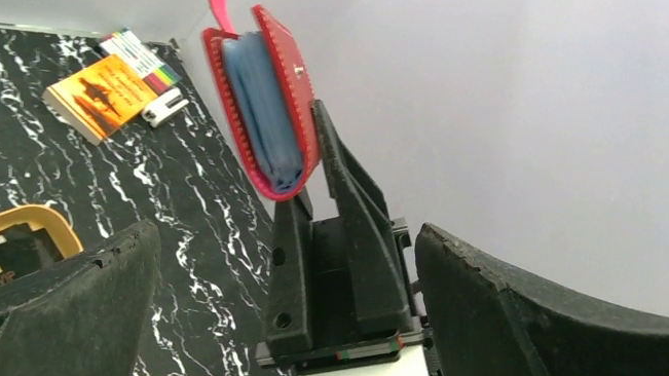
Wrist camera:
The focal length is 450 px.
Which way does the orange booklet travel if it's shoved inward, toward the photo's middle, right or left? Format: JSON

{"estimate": "right"}

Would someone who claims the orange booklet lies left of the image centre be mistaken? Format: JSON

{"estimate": "no"}

